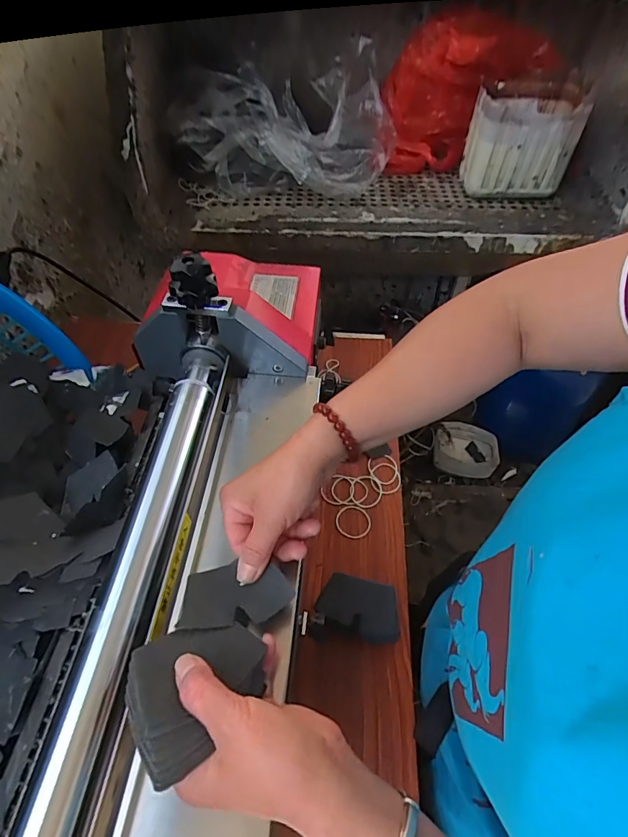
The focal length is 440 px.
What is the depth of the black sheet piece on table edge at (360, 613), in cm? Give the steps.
Edge pixels: (309, 630), (400, 630)
Actual span ≈ 10.8 cm
Apparent span = 400 - 309 = 91 px
Distance = focal length * actual span / apparent span = 440 * 10.8 / 91 = 52.2 cm
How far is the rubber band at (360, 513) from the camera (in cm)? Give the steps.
Edge pixels: (334, 523), (372, 523)
Actual span ≈ 5.3 cm
Apparent span = 372 - 334 = 38 px
Distance = focal length * actual span / apparent span = 440 * 5.3 / 38 = 61.4 cm
